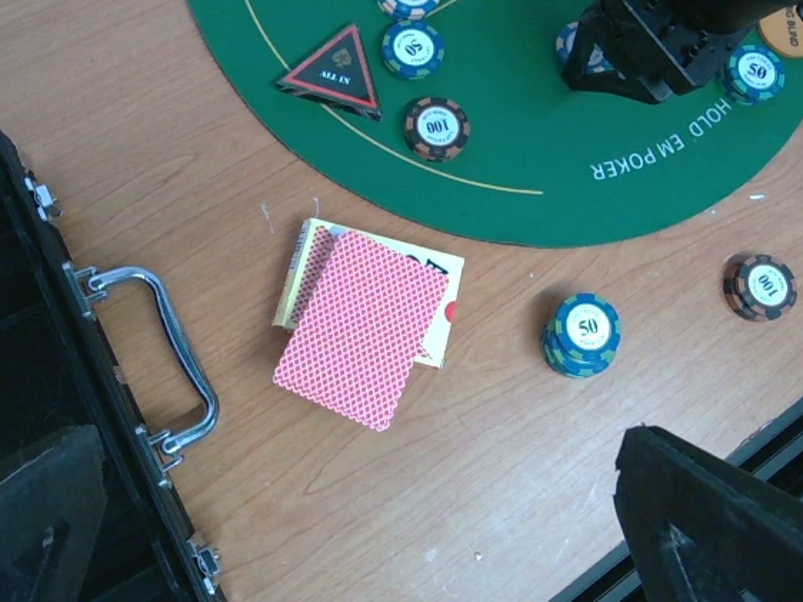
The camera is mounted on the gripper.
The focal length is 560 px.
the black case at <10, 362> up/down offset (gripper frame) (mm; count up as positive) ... -101
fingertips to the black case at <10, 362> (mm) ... 273
